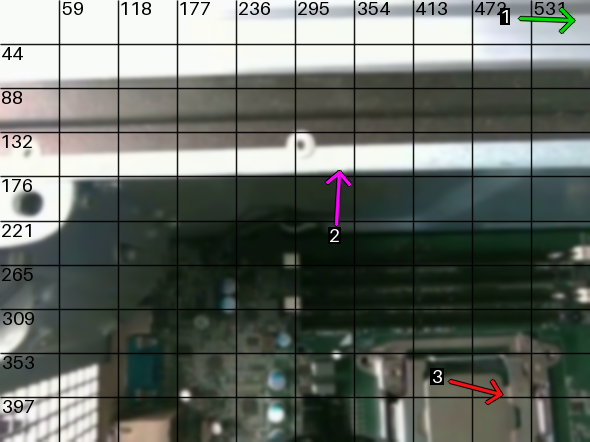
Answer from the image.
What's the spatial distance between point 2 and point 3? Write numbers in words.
Seven inches

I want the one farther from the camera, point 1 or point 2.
Point 1

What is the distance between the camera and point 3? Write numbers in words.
Eight inches

